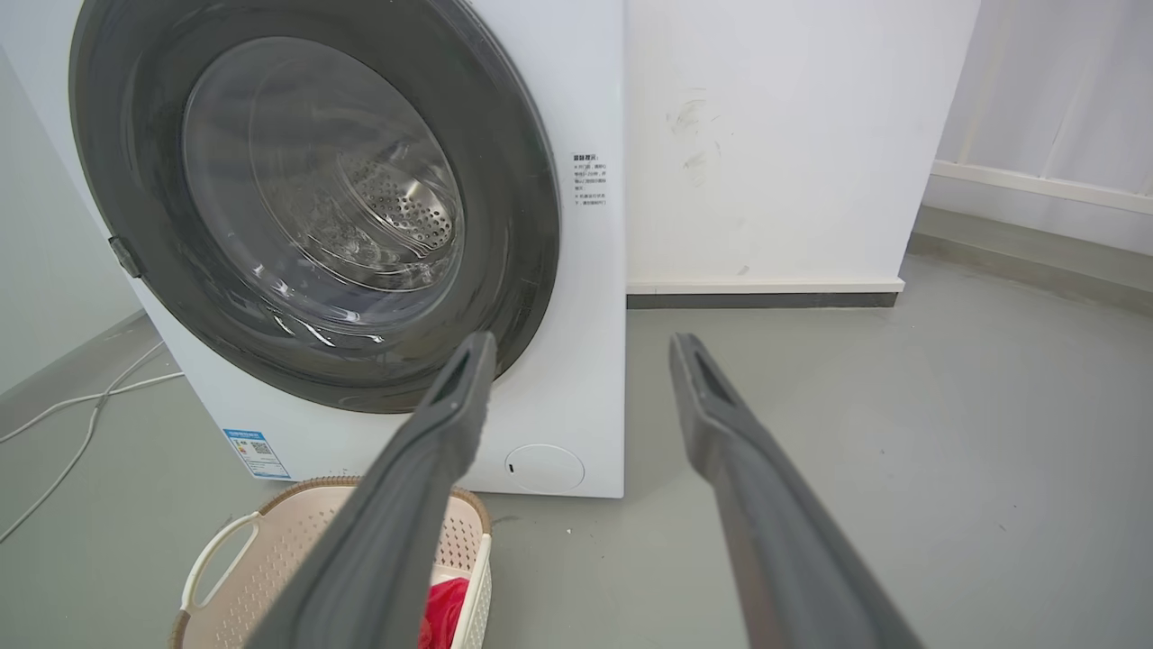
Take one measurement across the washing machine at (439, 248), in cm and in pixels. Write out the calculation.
Physical span ≈ 54.7 cm
Endpoints: (109, 248), (623, 248)
Span in pixels = 623 - 109 = 514 px
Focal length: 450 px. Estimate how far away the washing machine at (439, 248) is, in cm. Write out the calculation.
Distance = focal length * physical span / span in pixels = 450 * 54.7 / 514 = 47.9 cm
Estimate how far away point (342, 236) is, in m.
0.535
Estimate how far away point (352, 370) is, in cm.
53.2
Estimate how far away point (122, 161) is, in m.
0.426
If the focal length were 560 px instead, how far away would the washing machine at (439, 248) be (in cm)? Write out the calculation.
Distance = focal length * physical span / span in pixels = 560 * 54.7 / 514 = 59.6 cm
